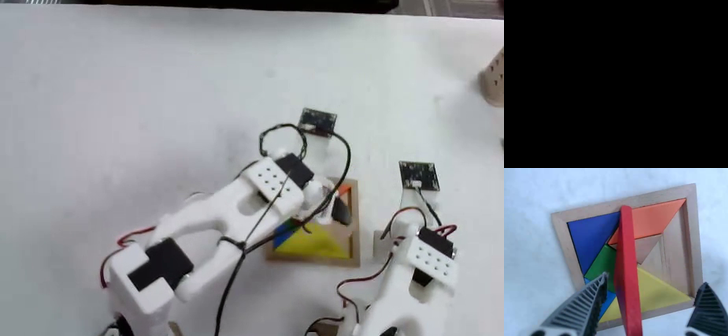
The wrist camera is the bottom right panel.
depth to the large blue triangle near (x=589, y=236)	13.2 centimeters
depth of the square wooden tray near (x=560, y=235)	13.1 centimeters
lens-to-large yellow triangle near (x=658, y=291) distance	15.2 centimeters
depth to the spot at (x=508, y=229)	13.4 centimeters
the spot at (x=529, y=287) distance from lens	14.7 centimeters
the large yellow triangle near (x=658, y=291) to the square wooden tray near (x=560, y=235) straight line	10.3 centimeters
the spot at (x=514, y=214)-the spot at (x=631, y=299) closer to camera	the spot at (x=631, y=299)
